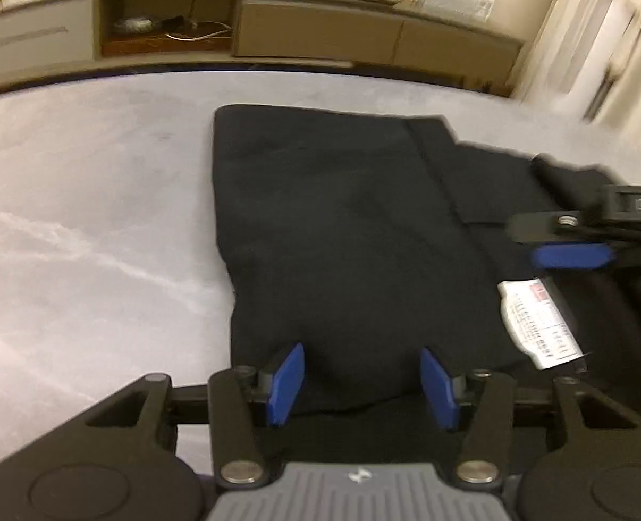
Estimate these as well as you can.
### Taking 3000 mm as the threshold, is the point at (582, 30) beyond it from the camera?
No.

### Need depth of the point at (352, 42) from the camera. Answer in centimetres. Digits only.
125.2

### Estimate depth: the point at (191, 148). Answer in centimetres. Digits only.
32.2

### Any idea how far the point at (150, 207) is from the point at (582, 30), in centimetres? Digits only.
197.7

